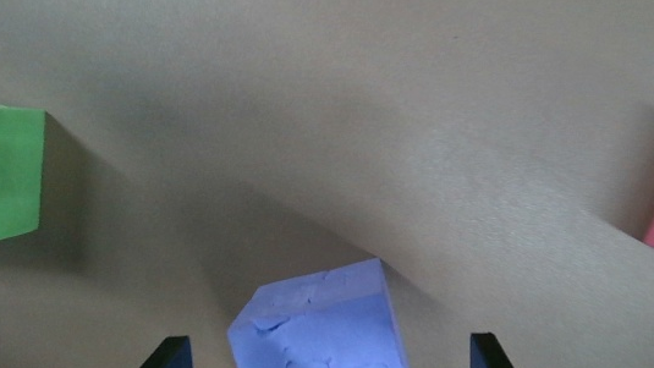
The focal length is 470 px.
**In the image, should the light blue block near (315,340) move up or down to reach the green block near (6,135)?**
up

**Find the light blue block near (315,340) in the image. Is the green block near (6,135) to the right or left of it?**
left

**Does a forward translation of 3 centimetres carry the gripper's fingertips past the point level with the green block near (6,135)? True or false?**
false

